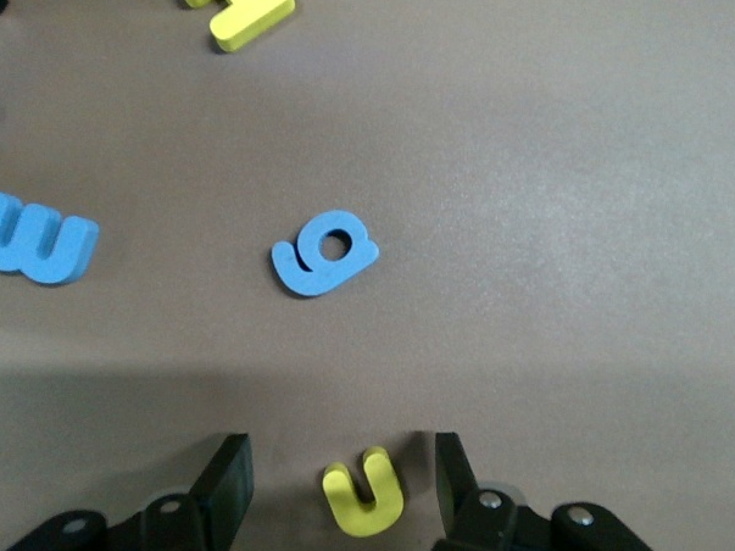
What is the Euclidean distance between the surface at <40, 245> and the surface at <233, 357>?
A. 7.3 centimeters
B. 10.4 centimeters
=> A
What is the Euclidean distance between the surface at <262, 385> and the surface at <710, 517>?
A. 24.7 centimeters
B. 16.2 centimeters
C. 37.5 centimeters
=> B
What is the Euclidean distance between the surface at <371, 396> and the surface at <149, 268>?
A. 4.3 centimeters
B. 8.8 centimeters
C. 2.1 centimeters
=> B
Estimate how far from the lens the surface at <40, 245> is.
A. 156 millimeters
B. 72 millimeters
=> A
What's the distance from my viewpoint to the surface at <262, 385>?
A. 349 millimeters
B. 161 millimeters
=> B
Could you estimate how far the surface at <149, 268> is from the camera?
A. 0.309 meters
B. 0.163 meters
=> B
